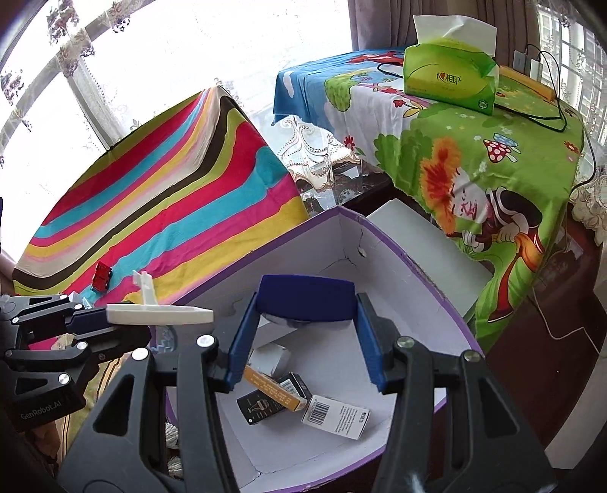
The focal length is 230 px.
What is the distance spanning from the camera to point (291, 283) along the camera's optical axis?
0.110 m

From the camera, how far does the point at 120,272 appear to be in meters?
0.320

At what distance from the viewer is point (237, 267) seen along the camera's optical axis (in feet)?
0.866

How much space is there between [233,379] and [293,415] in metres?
0.246

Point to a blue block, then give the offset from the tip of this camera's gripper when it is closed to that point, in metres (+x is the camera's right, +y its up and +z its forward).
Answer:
(306,297), offset (-0.002, 0.007, -0.021)

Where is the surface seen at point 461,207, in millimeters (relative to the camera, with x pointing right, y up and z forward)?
(188, 34, 239)

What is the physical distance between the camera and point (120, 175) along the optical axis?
547mm

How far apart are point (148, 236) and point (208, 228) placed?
150mm

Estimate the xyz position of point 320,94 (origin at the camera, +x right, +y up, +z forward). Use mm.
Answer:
(25, 278, 403)

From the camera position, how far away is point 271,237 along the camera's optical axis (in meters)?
0.288

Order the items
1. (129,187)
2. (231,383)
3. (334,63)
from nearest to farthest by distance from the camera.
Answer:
1. (231,383)
2. (334,63)
3. (129,187)

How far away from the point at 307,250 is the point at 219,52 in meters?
0.660

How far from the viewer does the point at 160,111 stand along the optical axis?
550mm

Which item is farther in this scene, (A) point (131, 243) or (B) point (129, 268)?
(A) point (131, 243)

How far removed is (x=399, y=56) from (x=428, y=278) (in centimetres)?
61.8

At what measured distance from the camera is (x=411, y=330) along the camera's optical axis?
26.9 centimetres

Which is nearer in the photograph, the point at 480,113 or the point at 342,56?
the point at 480,113

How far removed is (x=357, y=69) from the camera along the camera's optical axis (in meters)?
0.391
